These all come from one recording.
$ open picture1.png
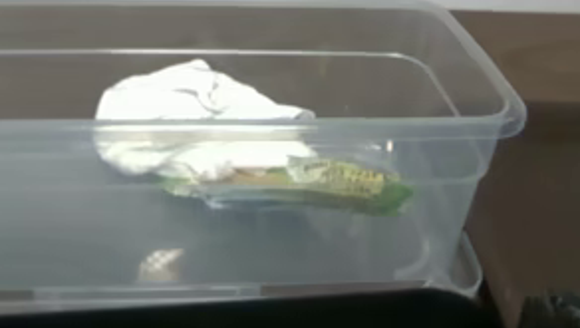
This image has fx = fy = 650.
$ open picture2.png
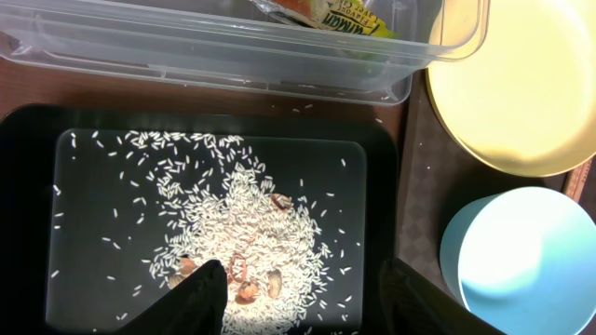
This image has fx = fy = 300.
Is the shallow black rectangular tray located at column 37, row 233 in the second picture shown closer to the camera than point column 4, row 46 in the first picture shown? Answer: Yes.
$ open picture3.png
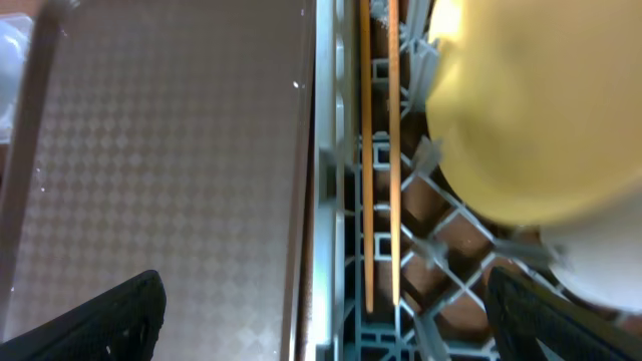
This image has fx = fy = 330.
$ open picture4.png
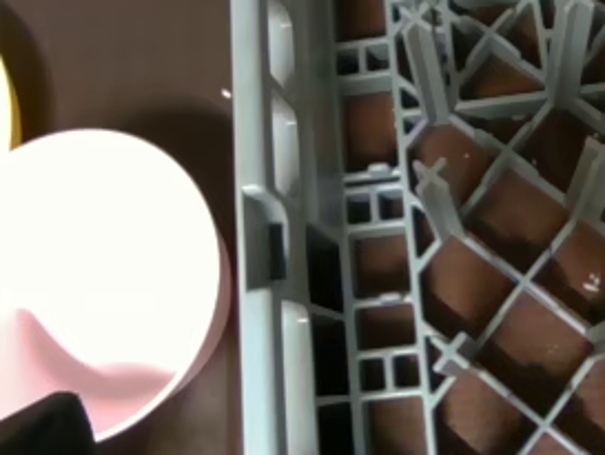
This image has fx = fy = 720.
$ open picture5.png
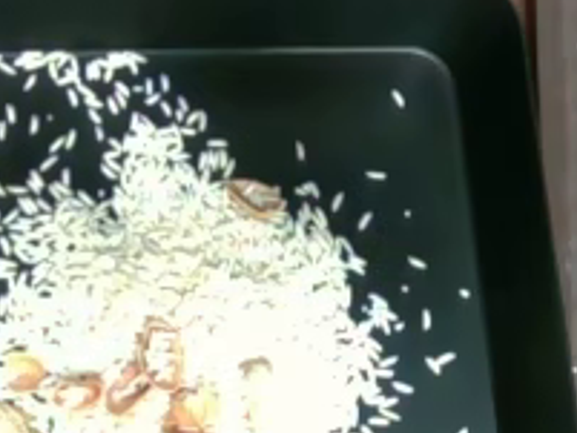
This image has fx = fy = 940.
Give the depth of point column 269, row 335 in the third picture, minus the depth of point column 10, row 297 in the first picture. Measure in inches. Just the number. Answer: -1.7
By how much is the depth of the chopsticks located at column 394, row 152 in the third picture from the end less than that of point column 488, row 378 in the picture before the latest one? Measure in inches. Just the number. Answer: 1.4
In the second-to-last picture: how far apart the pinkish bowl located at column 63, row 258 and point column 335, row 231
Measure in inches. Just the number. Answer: 4.7
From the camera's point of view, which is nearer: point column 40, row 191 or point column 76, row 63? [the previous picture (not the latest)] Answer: point column 40, row 191
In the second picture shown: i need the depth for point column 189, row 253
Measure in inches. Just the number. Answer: 9.4
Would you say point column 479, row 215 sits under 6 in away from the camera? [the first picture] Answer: No.
